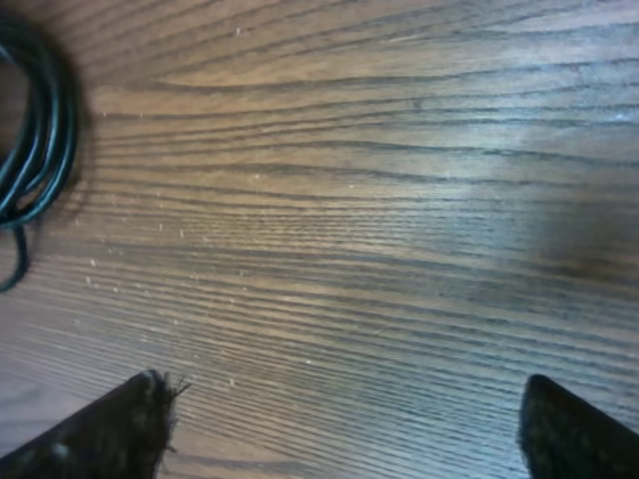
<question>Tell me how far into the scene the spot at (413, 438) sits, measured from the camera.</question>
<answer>Roughly 6.2 in.</answer>
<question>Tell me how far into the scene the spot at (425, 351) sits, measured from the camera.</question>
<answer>Roughly 5.9 in.</answer>
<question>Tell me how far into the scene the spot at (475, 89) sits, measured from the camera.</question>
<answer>Roughly 5.2 in.</answer>
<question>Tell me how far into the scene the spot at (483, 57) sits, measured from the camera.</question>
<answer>Roughly 5.1 in.</answer>
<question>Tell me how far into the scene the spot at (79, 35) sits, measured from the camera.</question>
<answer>Roughly 8.3 in.</answer>
